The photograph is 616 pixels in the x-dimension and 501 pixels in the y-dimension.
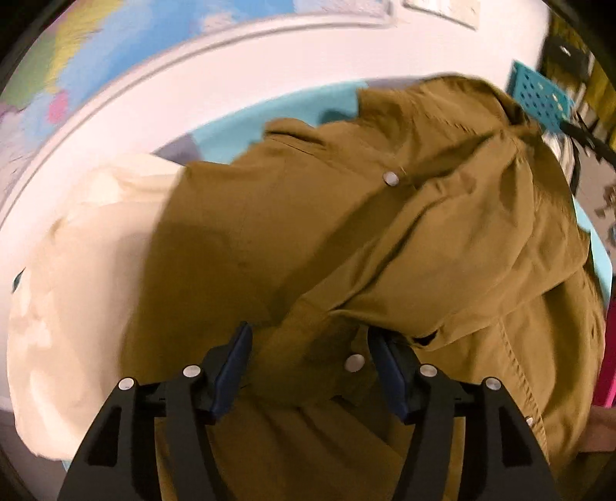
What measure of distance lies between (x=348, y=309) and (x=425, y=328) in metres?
0.035

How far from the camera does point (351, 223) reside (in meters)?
0.162

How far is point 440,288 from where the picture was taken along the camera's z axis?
0.093m

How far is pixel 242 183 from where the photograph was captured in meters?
0.164

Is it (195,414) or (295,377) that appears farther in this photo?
(295,377)

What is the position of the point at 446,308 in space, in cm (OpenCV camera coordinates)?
(6.1, 2.0, 9.1)

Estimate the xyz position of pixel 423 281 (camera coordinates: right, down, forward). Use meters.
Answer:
(0.050, 0.007, 0.096)

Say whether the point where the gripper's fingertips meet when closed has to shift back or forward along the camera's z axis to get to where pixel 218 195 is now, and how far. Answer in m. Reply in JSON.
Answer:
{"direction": "forward", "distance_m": 0.025}

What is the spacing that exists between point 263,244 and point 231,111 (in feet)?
0.640

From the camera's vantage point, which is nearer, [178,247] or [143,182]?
[178,247]

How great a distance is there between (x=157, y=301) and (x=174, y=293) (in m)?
0.012

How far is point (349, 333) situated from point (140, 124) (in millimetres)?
279

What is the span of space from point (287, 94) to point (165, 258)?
0.246 meters

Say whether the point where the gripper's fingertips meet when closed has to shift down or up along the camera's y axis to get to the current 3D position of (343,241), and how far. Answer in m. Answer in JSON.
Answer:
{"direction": "up", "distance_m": 0.050}

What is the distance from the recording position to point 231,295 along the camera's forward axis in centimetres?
13.4

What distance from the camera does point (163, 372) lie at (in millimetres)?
104

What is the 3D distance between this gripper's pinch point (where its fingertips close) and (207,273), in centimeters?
6.7

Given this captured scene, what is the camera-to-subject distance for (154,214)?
0.157m

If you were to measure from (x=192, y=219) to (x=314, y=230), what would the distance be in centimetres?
8.3

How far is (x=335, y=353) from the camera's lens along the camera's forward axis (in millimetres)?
110

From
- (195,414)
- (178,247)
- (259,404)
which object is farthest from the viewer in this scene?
(178,247)

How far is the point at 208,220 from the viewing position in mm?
148

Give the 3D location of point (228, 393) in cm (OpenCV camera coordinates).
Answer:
(-2.9, 4.7, 7.5)

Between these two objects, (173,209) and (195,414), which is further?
(173,209)

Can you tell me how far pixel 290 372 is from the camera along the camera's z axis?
0.354 ft

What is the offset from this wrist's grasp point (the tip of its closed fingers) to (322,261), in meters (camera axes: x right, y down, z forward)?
(0.009, -0.036, 0.019)

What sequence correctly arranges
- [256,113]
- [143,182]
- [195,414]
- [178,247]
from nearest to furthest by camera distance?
[195,414] < [178,247] < [143,182] < [256,113]
